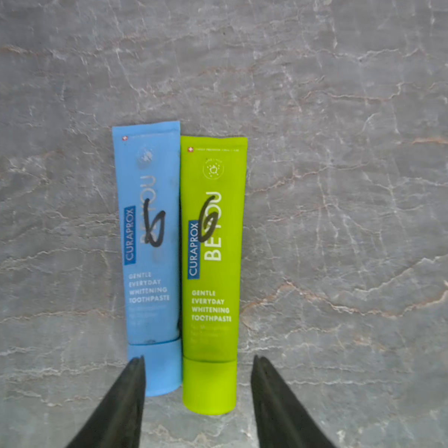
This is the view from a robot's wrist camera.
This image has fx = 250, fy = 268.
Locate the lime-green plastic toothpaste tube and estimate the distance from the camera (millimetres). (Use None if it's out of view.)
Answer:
x=212, y=252, 144 millimetres
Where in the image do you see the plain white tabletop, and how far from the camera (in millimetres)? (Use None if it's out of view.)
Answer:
None
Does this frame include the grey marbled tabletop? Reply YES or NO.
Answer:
YES
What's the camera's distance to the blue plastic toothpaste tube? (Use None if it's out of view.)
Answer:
142 millimetres
